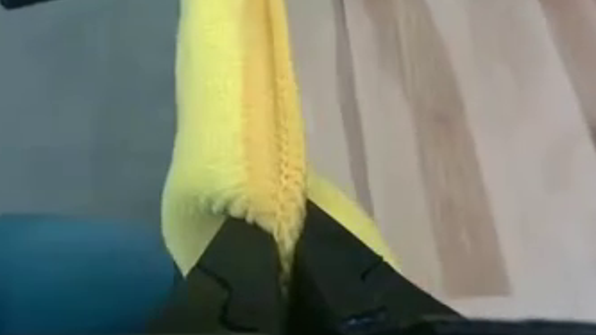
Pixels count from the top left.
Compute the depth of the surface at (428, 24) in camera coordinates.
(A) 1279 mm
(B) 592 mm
B
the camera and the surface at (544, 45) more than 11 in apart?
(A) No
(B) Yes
B
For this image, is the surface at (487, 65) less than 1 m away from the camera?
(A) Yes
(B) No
A
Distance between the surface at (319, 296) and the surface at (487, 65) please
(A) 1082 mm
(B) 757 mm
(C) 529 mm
C
